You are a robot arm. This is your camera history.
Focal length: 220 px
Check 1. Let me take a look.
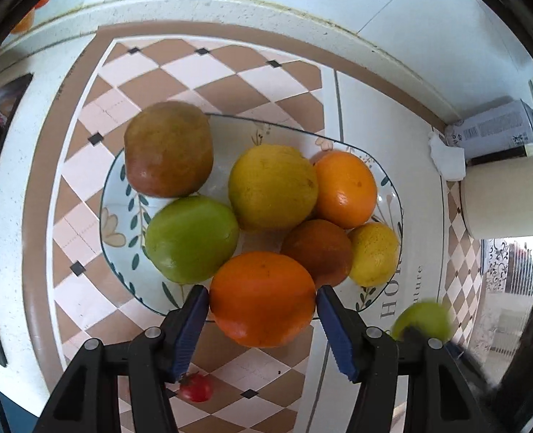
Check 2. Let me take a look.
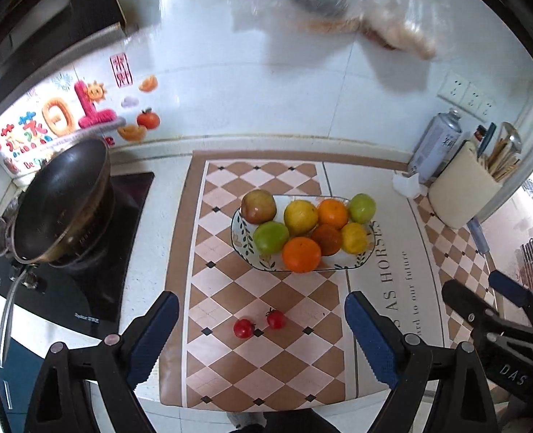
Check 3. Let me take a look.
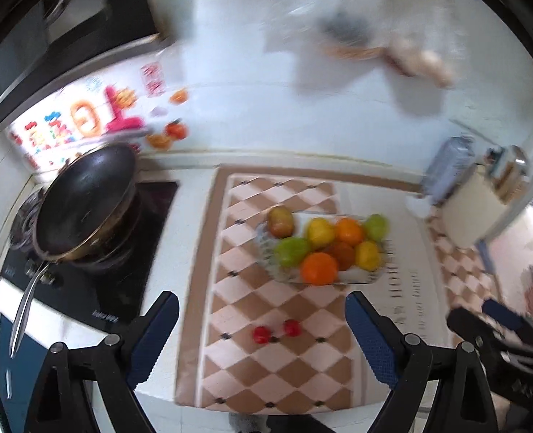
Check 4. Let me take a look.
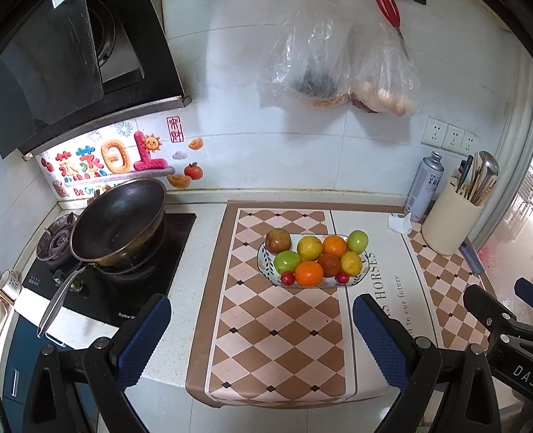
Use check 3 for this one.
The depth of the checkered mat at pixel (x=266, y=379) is 29.5 centimetres.
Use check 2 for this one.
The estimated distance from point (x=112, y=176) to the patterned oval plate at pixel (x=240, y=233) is 40.4 centimetres.
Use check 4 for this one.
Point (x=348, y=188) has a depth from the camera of 68.7 centimetres.
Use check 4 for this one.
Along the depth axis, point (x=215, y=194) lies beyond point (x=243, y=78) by 23.7 centimetres.
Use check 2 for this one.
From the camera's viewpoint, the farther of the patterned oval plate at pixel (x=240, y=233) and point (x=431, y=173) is point (x=431, y=173).
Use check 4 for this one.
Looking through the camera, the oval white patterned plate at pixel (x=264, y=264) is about 51.5 centimetres away.
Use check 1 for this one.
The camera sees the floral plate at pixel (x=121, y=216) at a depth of 14.0 centimetres.
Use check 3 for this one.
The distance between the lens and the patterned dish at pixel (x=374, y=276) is 38.5 centimetres.
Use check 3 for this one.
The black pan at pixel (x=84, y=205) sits 41.3 centimetres from the camera.
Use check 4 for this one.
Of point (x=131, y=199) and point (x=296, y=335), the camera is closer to point (x=296, y=335).
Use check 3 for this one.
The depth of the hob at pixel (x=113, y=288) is 36.4 centimetres.
